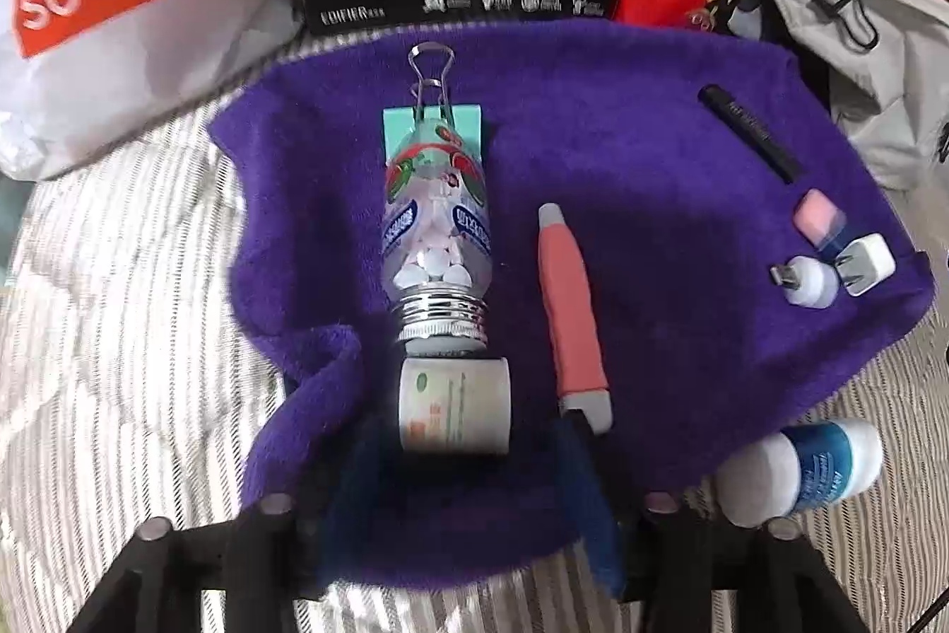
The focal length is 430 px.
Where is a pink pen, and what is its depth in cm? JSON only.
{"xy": [582, 385], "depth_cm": 13.6}
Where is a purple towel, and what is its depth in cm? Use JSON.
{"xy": [594, 119], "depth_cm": 20.2}
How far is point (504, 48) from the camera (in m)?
0.191
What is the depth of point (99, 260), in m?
0.163
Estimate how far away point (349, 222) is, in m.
0.166
